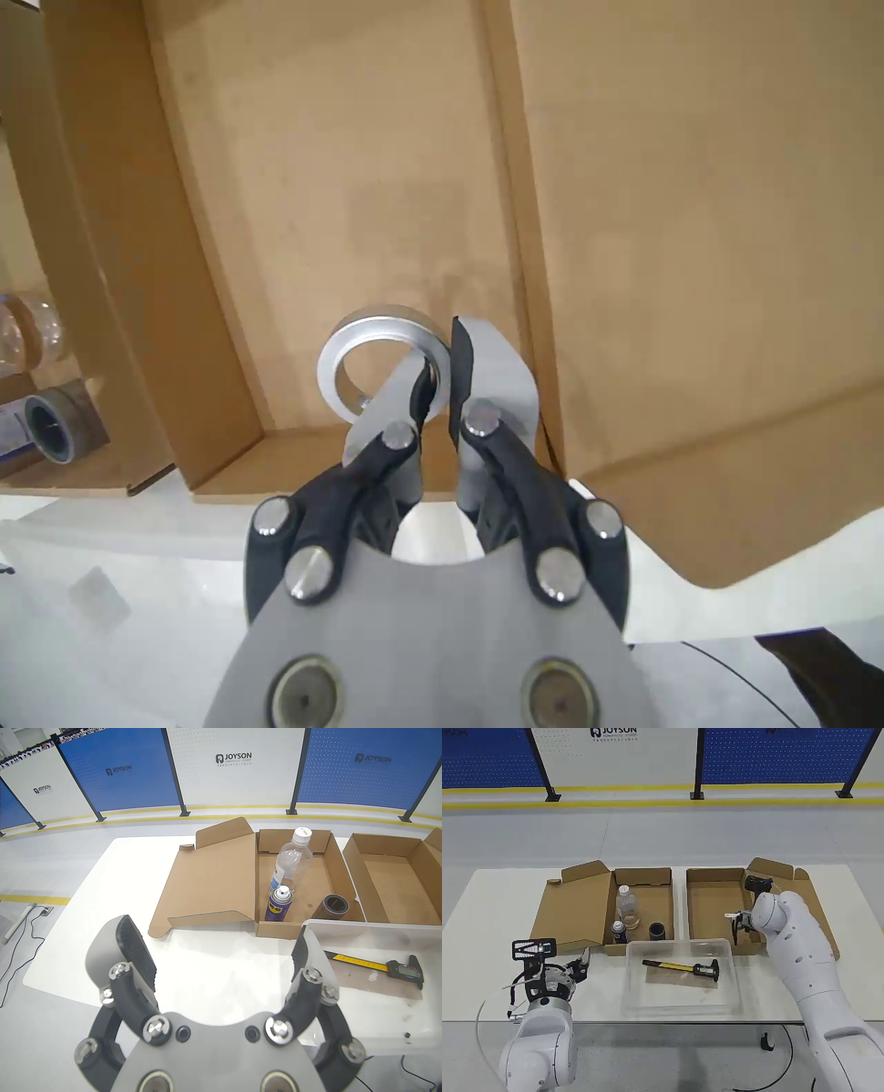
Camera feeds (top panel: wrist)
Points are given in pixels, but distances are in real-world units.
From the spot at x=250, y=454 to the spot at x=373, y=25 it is 26.6 cm.
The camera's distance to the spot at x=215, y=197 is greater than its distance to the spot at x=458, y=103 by 3.8 cm.
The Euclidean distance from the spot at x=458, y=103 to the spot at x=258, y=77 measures 11.9 cm.
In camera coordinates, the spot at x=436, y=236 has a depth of 18.8 cm.
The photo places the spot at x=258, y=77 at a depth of 18.0 cm.
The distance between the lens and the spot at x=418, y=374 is 11.5 cm.
